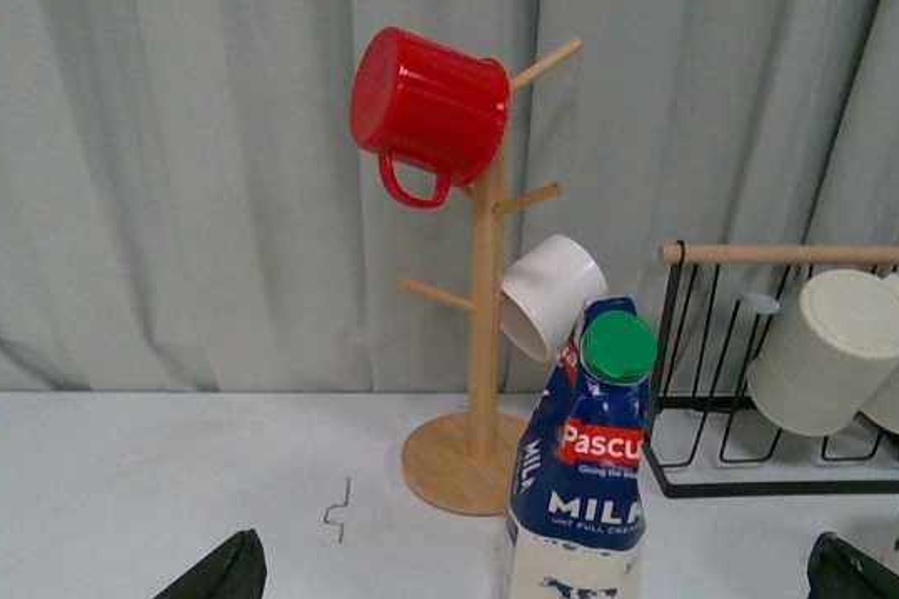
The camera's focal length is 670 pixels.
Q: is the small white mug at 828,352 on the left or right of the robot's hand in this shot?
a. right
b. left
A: a.
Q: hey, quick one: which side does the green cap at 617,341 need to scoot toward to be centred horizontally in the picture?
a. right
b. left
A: b.
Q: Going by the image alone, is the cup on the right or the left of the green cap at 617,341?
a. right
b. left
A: b.
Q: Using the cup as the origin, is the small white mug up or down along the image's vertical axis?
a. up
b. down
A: b.
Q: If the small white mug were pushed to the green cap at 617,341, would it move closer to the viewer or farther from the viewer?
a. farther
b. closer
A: b.
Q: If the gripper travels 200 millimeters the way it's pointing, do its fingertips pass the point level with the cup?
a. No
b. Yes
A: a.
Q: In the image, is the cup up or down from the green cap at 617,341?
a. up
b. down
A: a.
